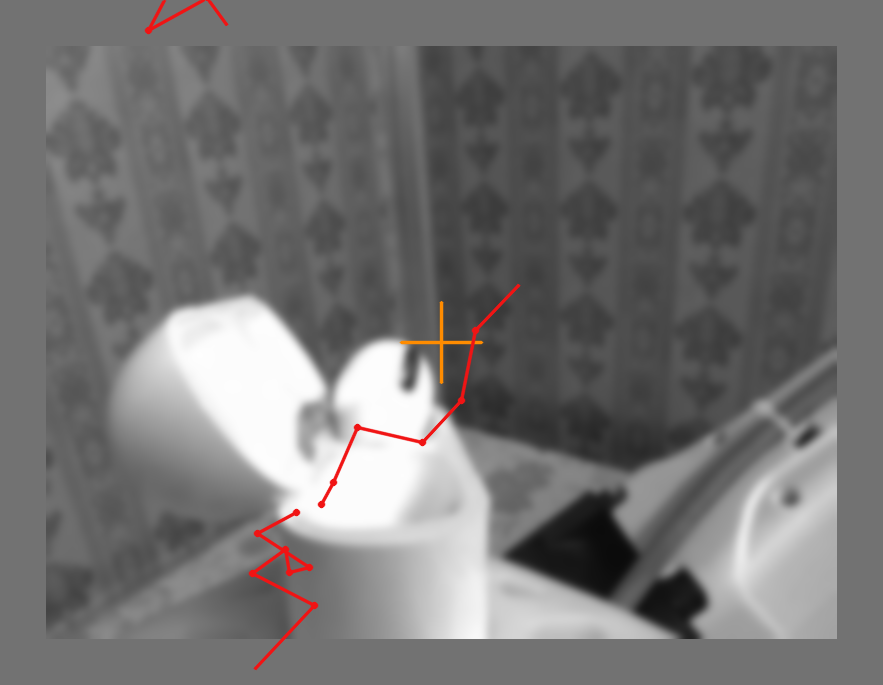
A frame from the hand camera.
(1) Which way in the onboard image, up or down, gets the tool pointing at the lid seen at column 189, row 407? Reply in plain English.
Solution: Camera frame says up.
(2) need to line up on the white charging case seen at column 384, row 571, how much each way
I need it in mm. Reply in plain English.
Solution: Needs 1 mm to the left and 30 mm up to point at the white charging case seen at column 384, row 571.
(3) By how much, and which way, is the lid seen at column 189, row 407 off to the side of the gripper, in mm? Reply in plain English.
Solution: 18 mm to the left to line up with the lid seen at column 189, row 407.
